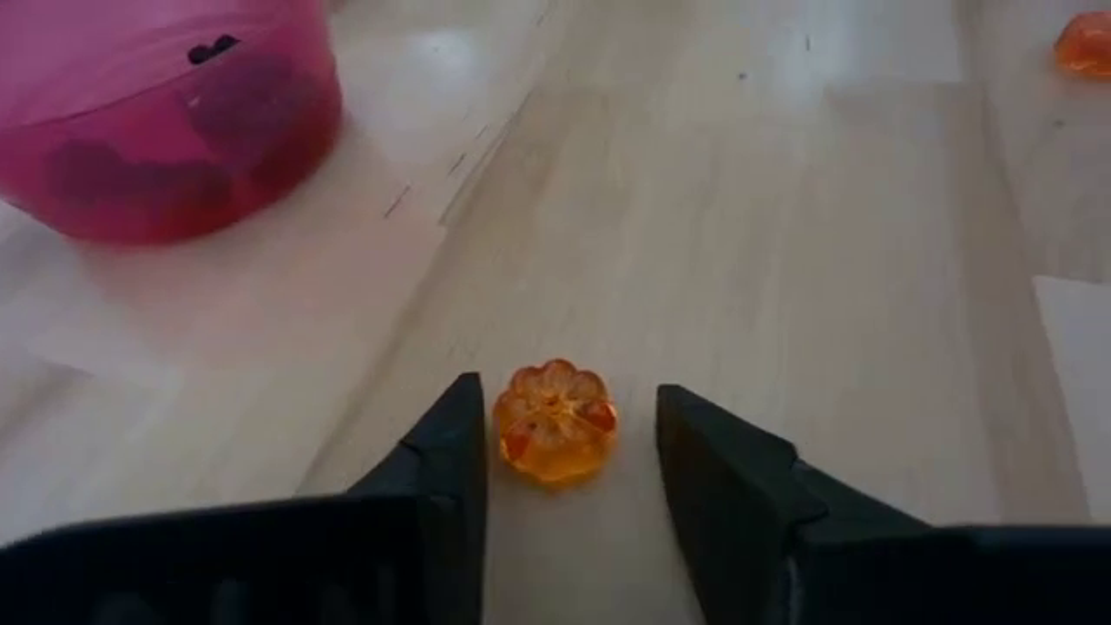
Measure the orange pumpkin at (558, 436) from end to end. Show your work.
Physical size ≈ 2.4 cm
Endpoints: (539, 365), (571, 485)
Apparent size = sqrt((571 - 539)^2 + (485 - 365)^2) = 124 px
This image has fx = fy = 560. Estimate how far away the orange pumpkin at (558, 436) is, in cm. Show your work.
Depth = focal length * physical size / apparent size = 560 * 2.4 / 124 = 10.8 cm
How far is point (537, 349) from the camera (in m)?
0.131
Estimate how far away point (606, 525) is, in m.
0.104
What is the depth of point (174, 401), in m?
0.132
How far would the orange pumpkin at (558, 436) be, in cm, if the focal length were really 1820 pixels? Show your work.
Depth = focal length * physical size / apparent size = 1820 * 2.4 / 124 = 35.2 cm
